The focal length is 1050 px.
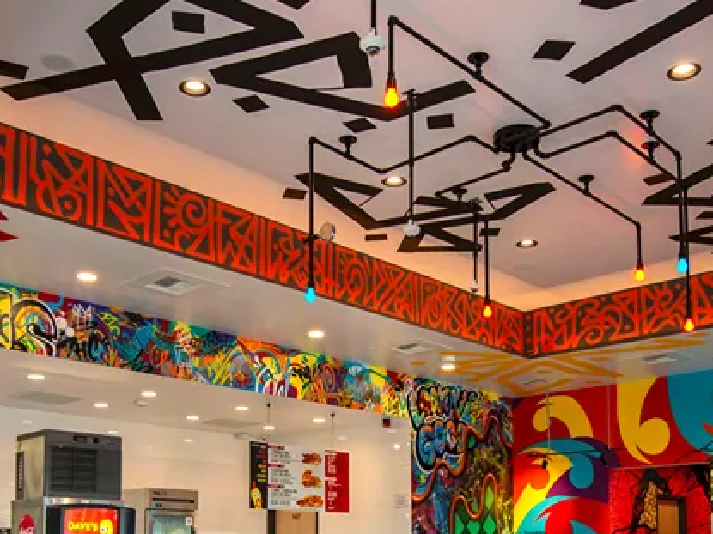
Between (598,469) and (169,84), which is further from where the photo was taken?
(598,469)

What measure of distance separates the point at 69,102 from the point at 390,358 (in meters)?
4.89

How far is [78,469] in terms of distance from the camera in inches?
369

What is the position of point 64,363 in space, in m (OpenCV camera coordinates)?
(-2.25, 0.76, 8.07)

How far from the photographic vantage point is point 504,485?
12.8 m

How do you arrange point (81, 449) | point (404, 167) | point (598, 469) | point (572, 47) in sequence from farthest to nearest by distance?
point (598, 469) > point (81, 449) > point (404, 167) > point (572, 47)

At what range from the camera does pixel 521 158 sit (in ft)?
23.7

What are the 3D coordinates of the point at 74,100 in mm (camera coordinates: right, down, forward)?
(-1658, -955, 6379)

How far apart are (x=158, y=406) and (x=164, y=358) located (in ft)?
4.83

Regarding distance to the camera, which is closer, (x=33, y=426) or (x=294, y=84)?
(x=294, y=84)

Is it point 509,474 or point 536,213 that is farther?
point 509,474

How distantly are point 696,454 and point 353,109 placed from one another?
6.94 meters

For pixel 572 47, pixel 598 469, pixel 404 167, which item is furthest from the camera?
pixel 598 469

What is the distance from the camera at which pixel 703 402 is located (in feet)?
37.6

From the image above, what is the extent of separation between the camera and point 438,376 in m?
11.6

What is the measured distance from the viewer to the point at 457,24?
18.2ft

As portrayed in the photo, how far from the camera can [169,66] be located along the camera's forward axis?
19.4 ft

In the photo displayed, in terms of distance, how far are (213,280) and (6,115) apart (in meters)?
1.92

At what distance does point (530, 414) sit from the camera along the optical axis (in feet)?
42.4

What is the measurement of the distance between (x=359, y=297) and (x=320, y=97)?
8.51 ft

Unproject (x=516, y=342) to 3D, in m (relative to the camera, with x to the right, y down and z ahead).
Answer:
(1.62, 0.79, 10.56)

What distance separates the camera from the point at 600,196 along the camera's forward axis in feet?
26.0

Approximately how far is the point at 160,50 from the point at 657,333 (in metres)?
5.76
